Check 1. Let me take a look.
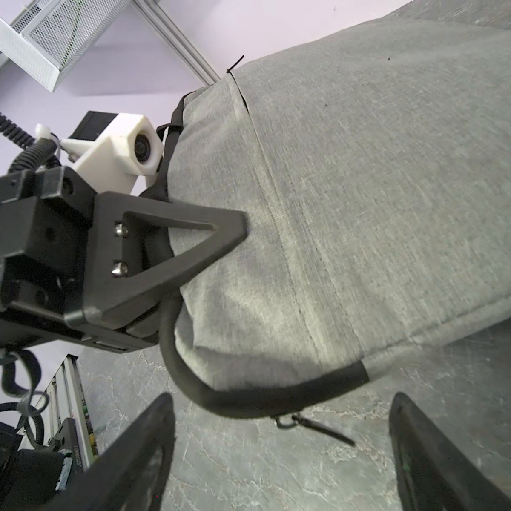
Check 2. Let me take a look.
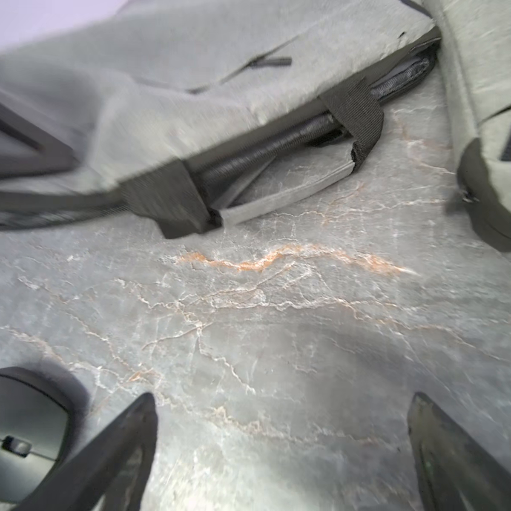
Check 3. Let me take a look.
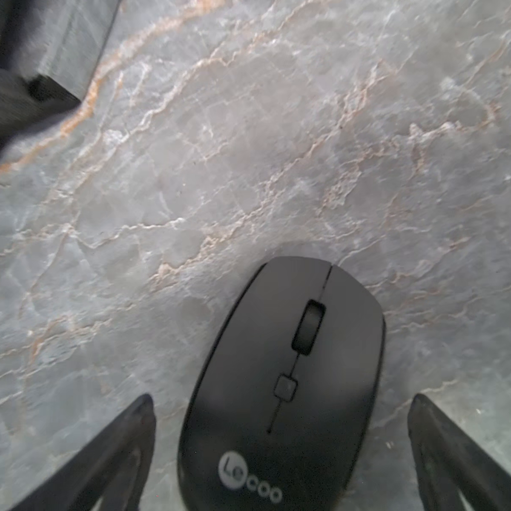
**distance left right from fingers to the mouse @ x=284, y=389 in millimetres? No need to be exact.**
right 2

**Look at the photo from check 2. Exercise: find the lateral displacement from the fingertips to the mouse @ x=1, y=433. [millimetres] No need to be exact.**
left 177

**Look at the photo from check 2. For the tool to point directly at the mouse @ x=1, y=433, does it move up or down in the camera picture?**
down

